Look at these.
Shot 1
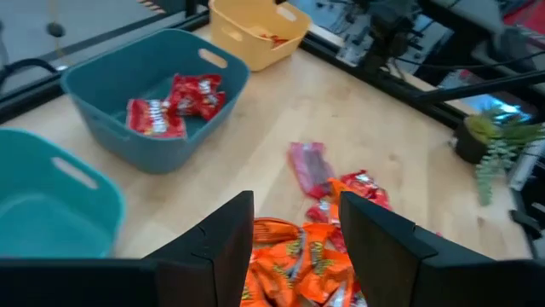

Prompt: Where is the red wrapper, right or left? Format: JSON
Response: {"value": "left"}

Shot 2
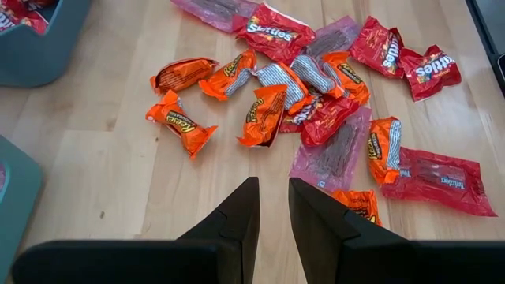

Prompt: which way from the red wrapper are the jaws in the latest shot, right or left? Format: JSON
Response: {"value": "left"}

